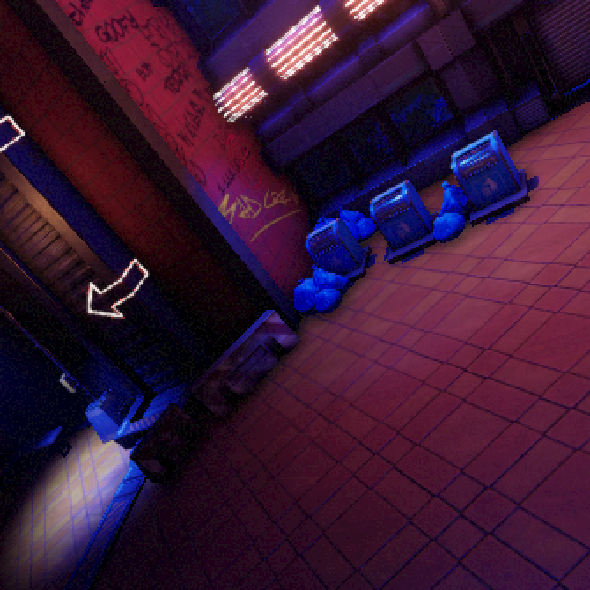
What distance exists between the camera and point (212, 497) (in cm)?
957

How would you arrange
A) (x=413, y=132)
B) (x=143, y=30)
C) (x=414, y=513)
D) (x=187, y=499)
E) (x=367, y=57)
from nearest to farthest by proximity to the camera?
(x=414, y=513) → (x=187, y=499) → (x=143, y=30) → (x=367, y=57) → (x=413, y=132)

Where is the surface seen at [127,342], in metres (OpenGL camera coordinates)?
(-4.17, -1.19, -13.45)

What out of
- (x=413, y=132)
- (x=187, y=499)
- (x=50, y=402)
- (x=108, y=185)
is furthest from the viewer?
(x=50, y=402)

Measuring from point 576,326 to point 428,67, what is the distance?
24.4 ft

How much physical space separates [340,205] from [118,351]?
6863 mm

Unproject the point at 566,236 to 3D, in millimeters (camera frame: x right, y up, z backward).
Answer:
(4097, 789, -9839)

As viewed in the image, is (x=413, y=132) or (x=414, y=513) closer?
(x=414, y=513)

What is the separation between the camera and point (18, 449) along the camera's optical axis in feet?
53.2

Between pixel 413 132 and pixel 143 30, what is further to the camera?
pixel 413 132

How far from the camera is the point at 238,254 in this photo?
12061 mm

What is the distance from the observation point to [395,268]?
40.7ft

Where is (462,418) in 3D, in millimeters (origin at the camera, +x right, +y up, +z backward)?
(2174, -1699, -7828)

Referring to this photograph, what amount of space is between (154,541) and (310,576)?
3846mm

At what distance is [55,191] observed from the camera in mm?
11579

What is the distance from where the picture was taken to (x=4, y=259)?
12.4m

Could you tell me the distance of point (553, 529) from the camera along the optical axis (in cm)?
587

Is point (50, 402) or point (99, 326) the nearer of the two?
point (99, 326)

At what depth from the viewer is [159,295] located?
13.0m

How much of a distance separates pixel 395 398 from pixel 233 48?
918 cm

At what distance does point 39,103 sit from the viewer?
11.2 meters

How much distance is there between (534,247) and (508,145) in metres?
4.48

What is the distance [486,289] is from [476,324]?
2.82 ft
